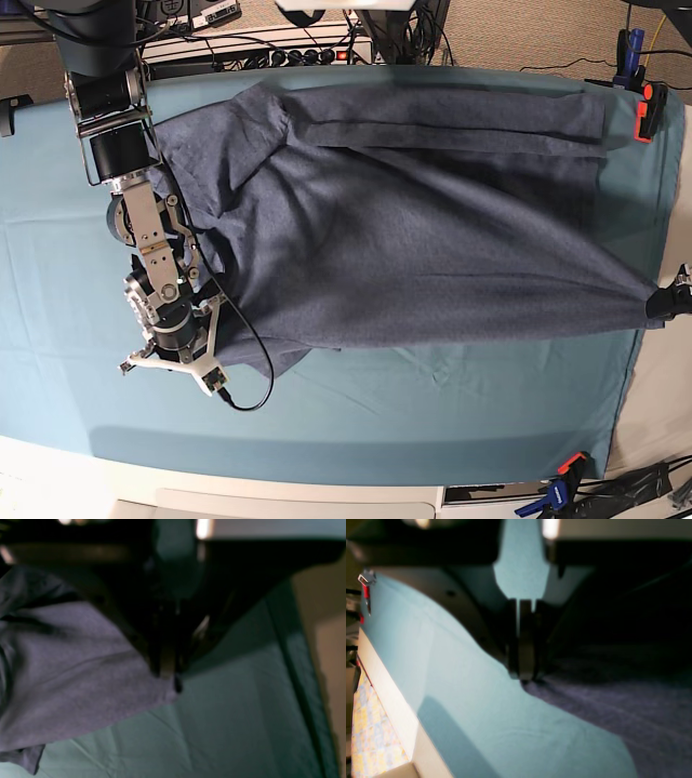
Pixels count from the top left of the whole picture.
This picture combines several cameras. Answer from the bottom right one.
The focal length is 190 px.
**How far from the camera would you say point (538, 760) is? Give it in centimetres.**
Around 22.4 cm.

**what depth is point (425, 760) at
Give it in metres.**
0.426 m, roughly.

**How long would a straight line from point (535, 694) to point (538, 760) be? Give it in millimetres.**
roughly 76 mm

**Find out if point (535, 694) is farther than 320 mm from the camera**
no

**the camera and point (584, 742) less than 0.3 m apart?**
yes

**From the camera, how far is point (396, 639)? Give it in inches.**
20.3 in from the camera.

